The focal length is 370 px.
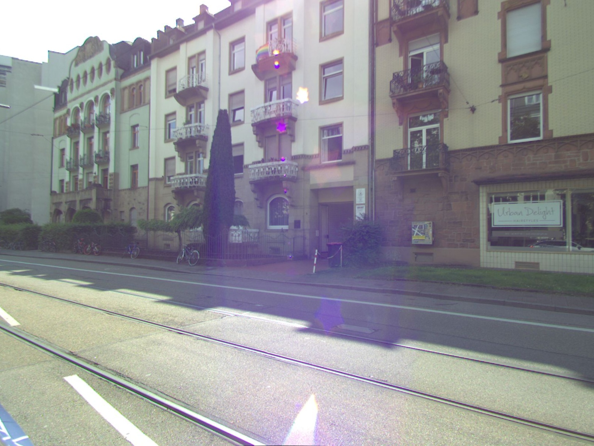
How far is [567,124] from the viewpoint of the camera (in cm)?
1441

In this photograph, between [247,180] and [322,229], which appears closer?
[322,229]

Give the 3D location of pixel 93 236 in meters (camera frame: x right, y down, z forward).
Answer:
(-14.82, 0.96, 26.48)

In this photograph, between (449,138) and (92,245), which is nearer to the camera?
(449,138)

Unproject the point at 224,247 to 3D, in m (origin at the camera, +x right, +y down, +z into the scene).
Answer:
(-3.59, 1.18, 18.06)

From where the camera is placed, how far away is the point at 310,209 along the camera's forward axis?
20.9 metres

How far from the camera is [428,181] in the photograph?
1737cm

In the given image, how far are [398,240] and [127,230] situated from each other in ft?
68.7

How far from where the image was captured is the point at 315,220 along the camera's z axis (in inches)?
839

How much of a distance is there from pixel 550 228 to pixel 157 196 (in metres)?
26.2

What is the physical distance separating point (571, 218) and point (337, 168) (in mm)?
10258

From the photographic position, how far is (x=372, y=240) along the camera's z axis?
673 inches

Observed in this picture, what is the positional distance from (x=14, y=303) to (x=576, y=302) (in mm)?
12632

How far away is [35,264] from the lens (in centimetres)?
1867

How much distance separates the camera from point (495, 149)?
1578cm

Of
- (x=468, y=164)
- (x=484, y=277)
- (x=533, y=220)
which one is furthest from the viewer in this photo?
(x=468, y=164)

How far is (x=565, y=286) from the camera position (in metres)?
10.1

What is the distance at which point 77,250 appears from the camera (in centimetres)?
2545

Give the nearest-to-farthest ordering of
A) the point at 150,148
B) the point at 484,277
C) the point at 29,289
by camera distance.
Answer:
the point at 29,289, the point at 484,277, the point at 150,148

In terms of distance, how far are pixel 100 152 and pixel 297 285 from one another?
30610 mm

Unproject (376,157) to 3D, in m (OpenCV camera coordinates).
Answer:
(4.01, -3.24, 18.88)

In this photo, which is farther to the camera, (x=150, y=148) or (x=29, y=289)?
(x=150, y=148)

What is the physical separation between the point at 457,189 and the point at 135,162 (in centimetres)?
2641
